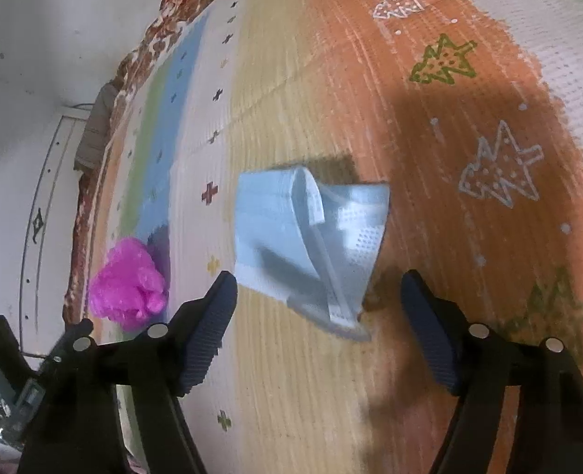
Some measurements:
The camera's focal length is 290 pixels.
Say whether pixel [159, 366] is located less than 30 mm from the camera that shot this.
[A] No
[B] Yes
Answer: A
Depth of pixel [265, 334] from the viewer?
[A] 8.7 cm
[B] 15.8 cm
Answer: B
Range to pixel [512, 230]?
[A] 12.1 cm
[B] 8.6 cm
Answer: B
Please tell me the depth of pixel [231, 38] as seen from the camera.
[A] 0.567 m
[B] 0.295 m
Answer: B
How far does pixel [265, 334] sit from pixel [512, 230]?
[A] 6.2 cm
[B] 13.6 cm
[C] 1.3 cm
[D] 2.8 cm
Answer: B
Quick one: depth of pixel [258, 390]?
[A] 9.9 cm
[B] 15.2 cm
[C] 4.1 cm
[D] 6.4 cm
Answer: B
